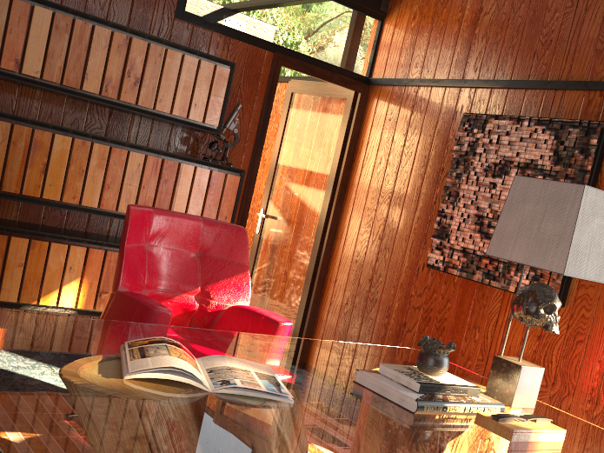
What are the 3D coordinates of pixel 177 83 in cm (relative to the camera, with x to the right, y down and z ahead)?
(-63, -73, 399)

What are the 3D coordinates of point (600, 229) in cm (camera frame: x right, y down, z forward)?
(91, 1, 234)

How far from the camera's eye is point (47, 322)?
7.20 ft

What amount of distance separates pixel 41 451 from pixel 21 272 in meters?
2.57

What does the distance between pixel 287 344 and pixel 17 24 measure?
1990mm

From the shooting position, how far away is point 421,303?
4333mm

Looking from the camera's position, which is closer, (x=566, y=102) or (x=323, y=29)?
(x=566, y=102)

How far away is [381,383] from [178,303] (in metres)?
1.33

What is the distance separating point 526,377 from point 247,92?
267 cm

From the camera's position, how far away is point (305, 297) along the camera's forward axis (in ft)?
16.8

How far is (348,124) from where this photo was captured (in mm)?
5077

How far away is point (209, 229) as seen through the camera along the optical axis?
11.0ft

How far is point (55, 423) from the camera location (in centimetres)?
143

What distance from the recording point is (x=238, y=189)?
4.30 m

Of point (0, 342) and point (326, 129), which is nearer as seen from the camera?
point (0, 342)

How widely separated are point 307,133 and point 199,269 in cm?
223

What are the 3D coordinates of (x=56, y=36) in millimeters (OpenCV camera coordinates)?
(-1130, -873, 3615)

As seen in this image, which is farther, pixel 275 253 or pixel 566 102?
pixel 275 253

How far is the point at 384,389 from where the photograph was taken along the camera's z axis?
2.20m

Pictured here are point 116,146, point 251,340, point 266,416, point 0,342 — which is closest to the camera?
point 266,416

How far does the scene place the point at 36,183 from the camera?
144 inches

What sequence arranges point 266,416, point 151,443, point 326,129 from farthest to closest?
point 326,129 > point 266,416 > point 151,443

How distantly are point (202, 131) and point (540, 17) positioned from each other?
188 centimetres
